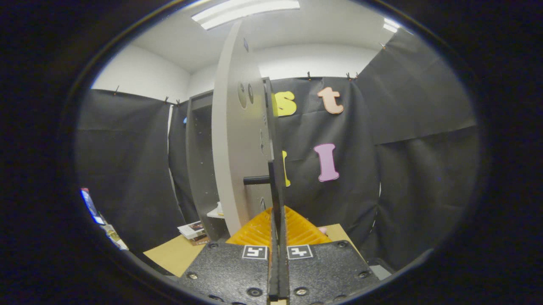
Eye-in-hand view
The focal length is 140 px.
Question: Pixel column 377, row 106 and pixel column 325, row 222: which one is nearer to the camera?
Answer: pixel column 377, row 106

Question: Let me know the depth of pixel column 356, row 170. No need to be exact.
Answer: about 38 inches

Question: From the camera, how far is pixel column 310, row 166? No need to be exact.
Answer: about 41 inches

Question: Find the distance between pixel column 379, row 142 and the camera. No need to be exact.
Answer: about 33 inches

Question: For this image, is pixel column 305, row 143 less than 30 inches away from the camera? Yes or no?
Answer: no

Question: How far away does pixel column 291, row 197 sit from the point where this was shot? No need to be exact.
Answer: about 41 inches

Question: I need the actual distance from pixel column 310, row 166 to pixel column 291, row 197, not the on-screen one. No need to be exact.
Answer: about 13 inches

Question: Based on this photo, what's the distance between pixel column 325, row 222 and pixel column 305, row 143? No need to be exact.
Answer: about 32 inches

